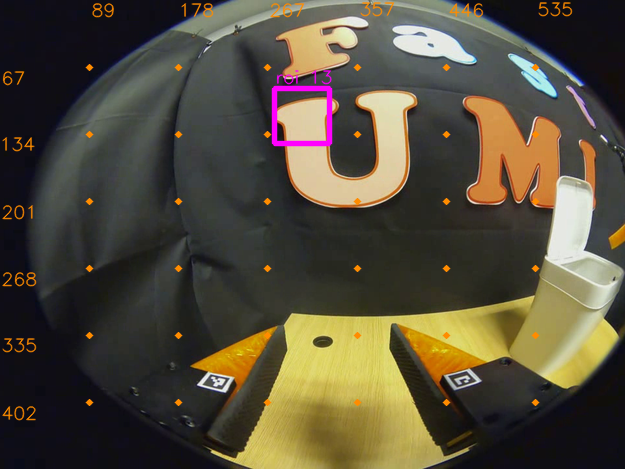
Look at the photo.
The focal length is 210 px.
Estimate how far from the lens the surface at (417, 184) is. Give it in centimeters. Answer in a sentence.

From where the picture was taken, the surface at (417, 184) is about 39.6 centimeters away.

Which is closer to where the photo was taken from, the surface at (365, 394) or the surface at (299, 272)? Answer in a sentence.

For the surface at (365, 394) versus the surface at (299, 272), closer to the camera is the surface at (365, 394).

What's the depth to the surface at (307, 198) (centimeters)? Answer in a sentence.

The surface at (307, 198) appears at a camera distance of 47.9 centimeters.

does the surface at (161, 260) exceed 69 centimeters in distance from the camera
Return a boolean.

False

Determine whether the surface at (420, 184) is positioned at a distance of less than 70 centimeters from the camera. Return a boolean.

True

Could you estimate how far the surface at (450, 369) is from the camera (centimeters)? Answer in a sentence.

The z-distance from the camera to the surface at (450, 369) is 6.4 centimeters.

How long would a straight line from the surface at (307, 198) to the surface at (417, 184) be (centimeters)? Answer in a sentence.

A straight line from the surface at (307, 198) to the surface at (417, 184) would be 25.2 centimeters long.

